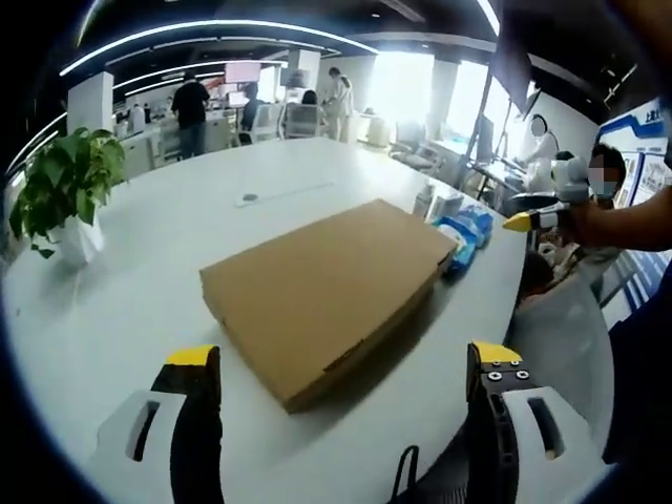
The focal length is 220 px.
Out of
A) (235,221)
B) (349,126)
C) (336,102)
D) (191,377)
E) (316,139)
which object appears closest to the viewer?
(191,377)

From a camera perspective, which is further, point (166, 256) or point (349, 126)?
point (349, 126)

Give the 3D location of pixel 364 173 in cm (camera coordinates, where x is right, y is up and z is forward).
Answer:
(7.0, 26.6, 73.8)

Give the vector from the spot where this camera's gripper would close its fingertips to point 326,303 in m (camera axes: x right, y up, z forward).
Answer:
(-0.014, 0.002, 0.073)

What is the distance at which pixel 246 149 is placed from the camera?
880 millimetres

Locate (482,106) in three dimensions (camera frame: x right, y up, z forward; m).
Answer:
(0.667, 0.696, 0.748)

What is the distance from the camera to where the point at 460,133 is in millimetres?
3592

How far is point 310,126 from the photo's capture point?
9.084ft

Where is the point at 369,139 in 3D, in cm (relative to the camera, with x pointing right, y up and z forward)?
(52.4, 238.5, 431.8)

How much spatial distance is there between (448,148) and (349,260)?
7.644 ft

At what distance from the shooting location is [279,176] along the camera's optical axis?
2.066 feet

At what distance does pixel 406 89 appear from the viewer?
12.773ft

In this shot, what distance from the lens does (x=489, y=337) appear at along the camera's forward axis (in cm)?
26.9

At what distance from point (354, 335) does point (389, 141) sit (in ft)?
15.373

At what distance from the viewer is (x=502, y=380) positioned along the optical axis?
62 millimetres

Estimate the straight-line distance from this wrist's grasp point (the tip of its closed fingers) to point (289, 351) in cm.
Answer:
6.0

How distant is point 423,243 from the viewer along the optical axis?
0.935 feet

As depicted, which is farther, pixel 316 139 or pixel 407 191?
pixel 316 139

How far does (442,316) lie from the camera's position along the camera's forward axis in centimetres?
29.9

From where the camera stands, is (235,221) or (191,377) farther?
(235,221)

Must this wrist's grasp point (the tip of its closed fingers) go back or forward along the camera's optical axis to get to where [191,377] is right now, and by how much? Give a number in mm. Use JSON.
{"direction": "back", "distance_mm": 60}

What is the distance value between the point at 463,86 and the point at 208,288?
523.2 centimetres

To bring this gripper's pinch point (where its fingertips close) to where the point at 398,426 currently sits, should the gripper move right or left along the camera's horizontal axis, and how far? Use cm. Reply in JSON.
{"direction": "right", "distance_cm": 5.9}

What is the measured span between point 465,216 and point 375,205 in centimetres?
27.4

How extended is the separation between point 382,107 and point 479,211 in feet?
16.416

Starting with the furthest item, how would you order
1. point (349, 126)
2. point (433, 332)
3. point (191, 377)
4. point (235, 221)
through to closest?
point (349, 126)
point (235, 221)
point (433, 332)
point (191, 377)

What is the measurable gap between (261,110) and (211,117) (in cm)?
89.7
